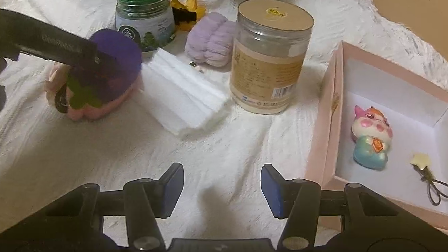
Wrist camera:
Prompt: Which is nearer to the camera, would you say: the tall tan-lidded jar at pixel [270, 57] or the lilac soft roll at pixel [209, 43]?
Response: the tall tan-lidded jar

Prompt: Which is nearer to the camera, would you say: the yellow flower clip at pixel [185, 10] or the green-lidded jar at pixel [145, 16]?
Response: the green-lidded jar

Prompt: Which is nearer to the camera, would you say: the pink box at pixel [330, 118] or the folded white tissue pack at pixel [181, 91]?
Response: the pink box

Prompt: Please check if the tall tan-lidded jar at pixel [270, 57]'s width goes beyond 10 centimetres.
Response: no

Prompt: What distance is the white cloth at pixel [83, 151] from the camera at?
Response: 21.7 centimetres

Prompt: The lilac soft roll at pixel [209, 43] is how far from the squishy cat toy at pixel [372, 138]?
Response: 20.8 centimetres

